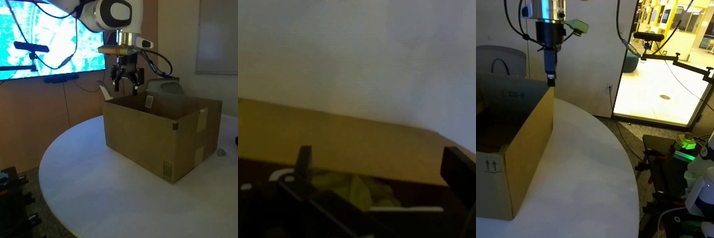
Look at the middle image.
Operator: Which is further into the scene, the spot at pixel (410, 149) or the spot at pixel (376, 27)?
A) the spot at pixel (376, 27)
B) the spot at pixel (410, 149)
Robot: A
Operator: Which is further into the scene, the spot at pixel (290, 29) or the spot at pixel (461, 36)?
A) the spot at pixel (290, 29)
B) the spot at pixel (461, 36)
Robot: B
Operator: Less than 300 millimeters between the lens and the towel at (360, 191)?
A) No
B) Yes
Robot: A
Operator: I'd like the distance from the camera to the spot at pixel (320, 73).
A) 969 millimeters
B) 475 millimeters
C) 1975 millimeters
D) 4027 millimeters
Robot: B
